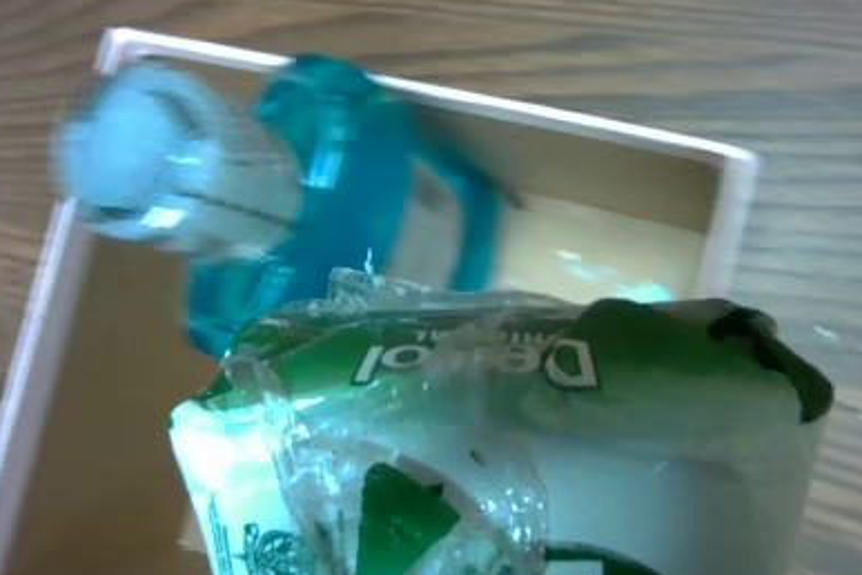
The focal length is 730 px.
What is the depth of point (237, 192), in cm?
13.5
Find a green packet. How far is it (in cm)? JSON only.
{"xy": [497, 482], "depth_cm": 6.0}
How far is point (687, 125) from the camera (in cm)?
27.5
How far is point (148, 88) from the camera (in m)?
0.123
